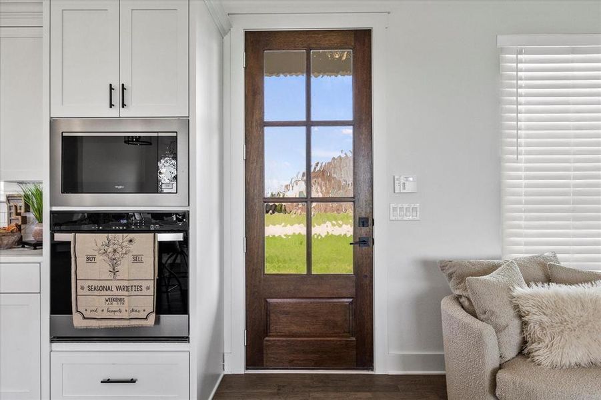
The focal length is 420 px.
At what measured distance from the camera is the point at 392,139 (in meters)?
2.83

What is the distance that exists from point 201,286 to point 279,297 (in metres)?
0.75

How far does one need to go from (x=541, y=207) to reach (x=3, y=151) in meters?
3.45

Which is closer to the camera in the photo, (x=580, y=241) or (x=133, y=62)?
(x=133, y=62)

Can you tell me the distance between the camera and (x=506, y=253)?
2828 millimetres

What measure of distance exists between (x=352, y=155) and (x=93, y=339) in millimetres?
1914

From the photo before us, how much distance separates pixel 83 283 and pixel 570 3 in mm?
3463

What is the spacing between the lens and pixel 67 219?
2.19m

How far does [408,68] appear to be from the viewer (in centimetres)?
283

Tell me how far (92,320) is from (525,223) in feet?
8.91

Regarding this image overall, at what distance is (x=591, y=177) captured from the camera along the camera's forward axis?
2.81 metres

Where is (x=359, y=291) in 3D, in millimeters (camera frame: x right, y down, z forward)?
(407, 629, 2863)

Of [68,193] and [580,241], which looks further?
[580,241]

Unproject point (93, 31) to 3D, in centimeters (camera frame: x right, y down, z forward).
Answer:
(-110, -90, 221)

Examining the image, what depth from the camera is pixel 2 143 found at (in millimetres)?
2512

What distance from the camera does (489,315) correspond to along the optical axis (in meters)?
2.03

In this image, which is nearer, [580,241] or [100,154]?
[100,154]

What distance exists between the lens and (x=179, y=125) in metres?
2.19

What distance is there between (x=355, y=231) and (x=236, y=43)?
1531 millimetres

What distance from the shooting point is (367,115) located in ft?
9.40

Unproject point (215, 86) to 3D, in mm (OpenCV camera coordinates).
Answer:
(-540, -725, 2658)
